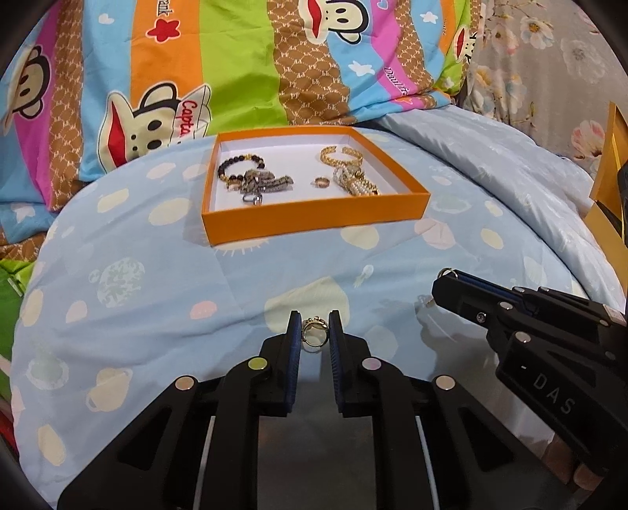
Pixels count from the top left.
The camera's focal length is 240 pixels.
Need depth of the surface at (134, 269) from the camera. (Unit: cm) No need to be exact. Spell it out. sixteen centimetres
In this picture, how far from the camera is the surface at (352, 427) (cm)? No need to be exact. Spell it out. ten centimetres
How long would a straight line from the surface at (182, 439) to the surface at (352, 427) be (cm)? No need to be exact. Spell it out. nine centimetres
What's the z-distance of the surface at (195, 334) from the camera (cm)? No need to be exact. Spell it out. thirteen centimetres
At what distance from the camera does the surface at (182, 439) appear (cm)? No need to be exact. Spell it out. four centimetres
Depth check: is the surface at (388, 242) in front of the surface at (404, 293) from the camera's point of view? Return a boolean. false
